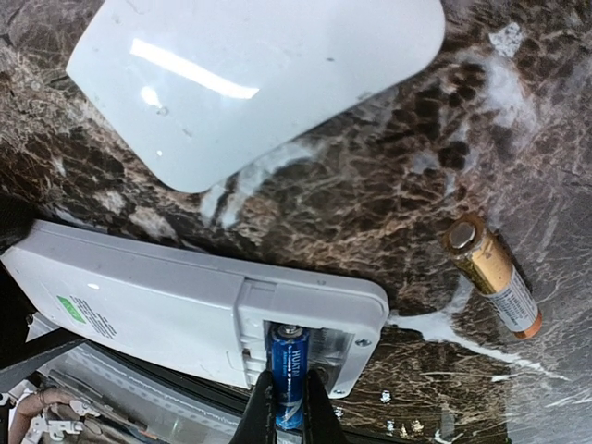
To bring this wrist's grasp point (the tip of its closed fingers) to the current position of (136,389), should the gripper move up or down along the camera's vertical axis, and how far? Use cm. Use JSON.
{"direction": "down", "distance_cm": 8.0}

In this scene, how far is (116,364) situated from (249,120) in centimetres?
20.7

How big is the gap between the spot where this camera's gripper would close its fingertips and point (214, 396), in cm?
10.5

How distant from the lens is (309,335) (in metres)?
0.082

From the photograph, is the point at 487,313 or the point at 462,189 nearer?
the point at 462,189

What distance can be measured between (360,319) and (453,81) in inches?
2.02

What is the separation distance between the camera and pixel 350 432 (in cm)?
17.4

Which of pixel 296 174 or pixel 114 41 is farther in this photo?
pixel 296 174

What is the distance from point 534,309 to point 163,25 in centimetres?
9.5

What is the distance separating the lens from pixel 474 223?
0.176 ft

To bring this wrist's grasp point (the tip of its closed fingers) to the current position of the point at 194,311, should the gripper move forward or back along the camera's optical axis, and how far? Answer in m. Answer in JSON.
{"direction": "back", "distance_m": 0.022}

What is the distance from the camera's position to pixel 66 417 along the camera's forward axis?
615 millimetres

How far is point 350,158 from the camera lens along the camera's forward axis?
56 millimetres

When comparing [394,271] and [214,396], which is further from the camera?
[214,396]

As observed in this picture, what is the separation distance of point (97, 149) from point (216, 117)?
42 millimetres

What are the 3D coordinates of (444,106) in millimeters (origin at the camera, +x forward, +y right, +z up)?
(46, 26, 19)

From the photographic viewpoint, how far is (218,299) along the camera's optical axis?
69mm

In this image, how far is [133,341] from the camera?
9.4 cm

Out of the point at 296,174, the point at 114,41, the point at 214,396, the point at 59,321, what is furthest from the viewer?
the point at 214,396

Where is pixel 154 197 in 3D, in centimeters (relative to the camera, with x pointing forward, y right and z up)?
(7.3, -3.3, 0.6)

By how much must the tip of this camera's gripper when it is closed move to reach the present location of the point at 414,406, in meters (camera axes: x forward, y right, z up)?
(0.034, 0.061, -0.037)

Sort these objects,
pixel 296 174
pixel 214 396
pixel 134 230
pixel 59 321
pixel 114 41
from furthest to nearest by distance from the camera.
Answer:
1. pixel 214 396
2. pixel 59 321
3. pixel 134 230
4. pixel 296 174
5. pixel 114 41

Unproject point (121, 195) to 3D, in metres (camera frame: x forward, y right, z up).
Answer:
(0.075, -0.043, 0.007)

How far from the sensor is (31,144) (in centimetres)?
7.0

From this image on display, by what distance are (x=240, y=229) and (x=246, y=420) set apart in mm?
46

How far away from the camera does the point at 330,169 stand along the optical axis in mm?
58

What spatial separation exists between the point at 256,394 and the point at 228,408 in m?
0.137
